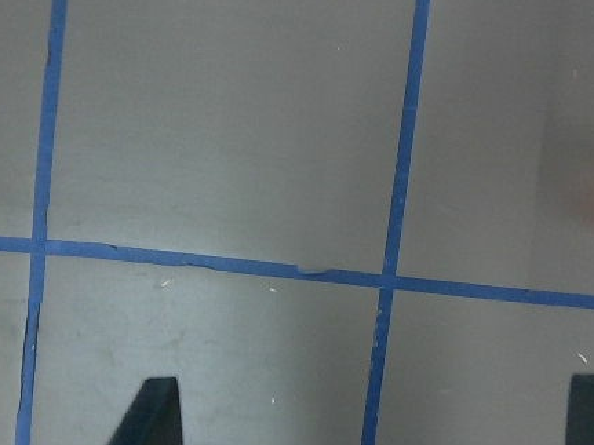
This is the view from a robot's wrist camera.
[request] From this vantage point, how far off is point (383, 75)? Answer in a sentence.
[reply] Seen from the camera, point (383, 75) lies at a depth of 445 mm.
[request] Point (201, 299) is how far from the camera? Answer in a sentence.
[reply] Point (201, 299) lies at roughly 446 mm from the camera.
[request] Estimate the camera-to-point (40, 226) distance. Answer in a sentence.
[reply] From the viewpoint of this photo, point (40, 226) is 442 mm away.
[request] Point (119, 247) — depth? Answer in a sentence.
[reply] From the lens, point (119, 247) is about 444 mm away.
